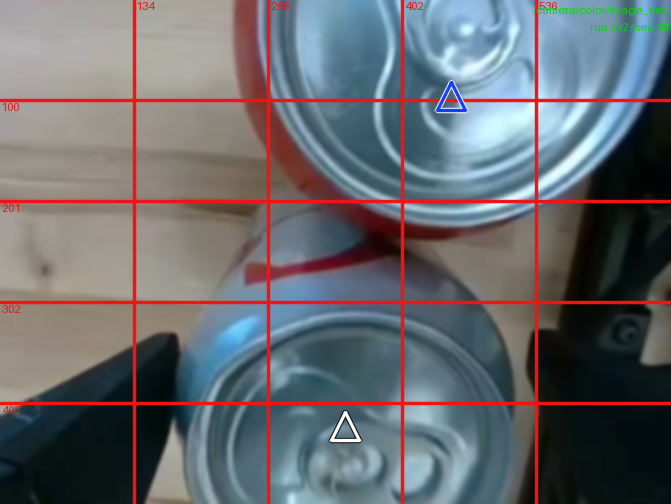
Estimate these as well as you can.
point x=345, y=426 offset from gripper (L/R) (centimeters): left 0.6
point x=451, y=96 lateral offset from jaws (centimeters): right 0.8
